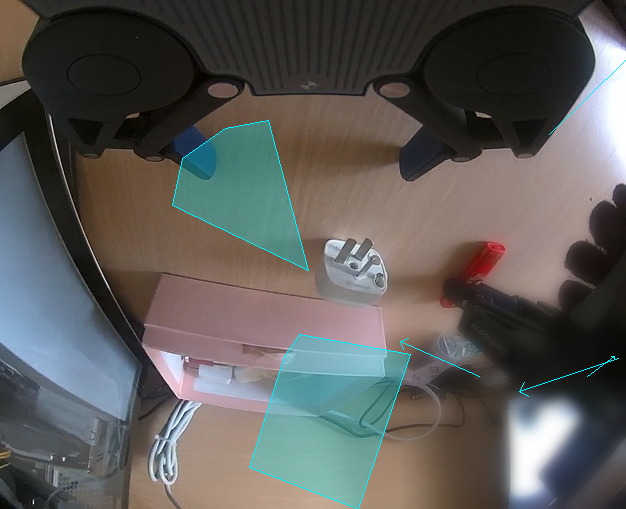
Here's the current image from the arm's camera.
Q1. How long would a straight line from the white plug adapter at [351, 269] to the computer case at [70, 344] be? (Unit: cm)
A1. 22.3 cm

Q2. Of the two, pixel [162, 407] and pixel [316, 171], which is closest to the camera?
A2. Pixel [316, 171]

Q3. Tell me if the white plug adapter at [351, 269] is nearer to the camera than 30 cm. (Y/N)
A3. Y

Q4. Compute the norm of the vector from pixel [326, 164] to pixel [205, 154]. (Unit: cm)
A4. 6.7 cm

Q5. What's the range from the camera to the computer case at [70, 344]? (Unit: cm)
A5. 16.1 cm

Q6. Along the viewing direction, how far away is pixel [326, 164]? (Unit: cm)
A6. 15.7 cm

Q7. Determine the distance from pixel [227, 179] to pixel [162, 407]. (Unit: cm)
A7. 36.2 cm

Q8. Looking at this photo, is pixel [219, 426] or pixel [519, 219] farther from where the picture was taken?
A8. Pixel [219, 426]

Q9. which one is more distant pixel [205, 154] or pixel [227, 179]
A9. Pixel [227, 179]

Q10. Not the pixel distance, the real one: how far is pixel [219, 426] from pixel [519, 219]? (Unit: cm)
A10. 45.1 cm

